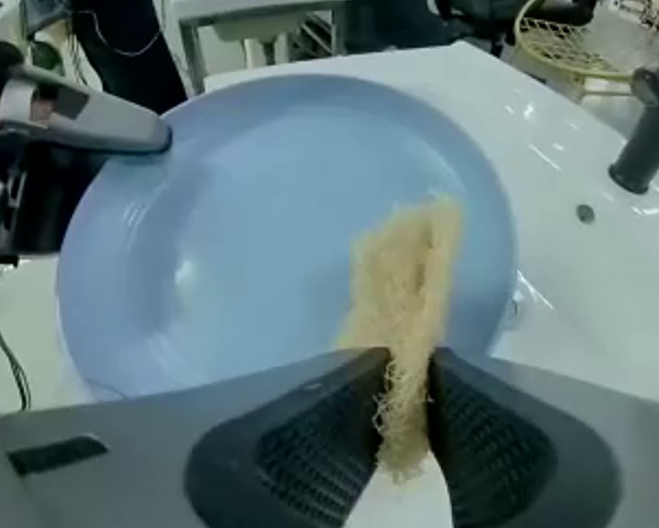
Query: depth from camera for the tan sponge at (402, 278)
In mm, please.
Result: 117 mm.
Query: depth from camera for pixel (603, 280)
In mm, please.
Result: 198 mm.
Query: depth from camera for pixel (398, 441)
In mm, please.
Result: 109 mm.
